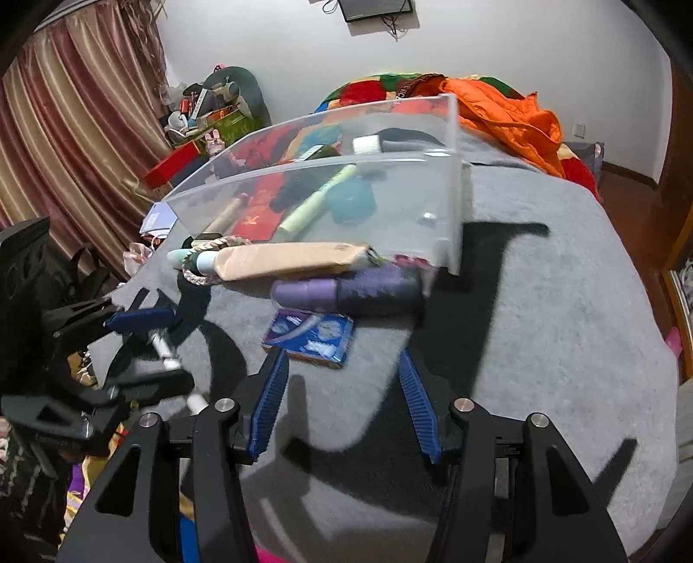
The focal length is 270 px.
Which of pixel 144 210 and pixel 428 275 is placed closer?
pixel 428 275

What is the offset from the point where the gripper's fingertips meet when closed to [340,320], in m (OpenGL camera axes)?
(-0.001, 0.019, -0.011)

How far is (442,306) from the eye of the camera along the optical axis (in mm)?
140

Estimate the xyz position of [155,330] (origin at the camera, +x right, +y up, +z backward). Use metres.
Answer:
(-0.152, -0.035, -0.181)

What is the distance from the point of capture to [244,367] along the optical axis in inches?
5.69

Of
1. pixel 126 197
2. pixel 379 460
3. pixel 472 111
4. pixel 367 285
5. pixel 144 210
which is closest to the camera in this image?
pixel 379 460

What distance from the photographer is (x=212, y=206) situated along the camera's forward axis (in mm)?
188

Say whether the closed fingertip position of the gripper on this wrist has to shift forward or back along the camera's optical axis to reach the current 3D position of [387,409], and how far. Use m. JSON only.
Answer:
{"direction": "back", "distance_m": 0.018}

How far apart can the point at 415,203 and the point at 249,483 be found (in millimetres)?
161

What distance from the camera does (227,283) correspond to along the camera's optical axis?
0.657ft

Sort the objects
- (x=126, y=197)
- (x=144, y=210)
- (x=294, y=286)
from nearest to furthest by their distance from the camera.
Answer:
(x=294, y=286), (x=126, y=197), (x=144, y=210)

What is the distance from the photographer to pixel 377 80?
0.690 metres

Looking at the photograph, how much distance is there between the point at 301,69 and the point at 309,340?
1.906 m

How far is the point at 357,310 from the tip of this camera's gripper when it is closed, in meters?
0.027

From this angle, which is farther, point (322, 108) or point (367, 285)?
point (322, 108)

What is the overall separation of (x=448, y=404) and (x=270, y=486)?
0.288 ft

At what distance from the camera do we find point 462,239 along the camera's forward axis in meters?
0.164

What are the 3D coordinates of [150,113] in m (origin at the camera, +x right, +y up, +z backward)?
(-1.426, 1.305, -1.297)

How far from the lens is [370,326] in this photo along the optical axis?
5.61 inches

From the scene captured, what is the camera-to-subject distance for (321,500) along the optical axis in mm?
87

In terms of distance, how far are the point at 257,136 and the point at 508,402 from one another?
0.363 metres

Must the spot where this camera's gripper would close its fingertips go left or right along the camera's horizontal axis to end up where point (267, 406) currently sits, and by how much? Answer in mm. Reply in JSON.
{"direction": "left", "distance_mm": 26}

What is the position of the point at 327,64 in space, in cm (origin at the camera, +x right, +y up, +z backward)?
(-8.3, 142.6, -126.7)

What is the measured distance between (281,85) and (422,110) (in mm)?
1817

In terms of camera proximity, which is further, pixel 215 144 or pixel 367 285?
pixel 215 144

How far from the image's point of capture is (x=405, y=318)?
5.52 inches
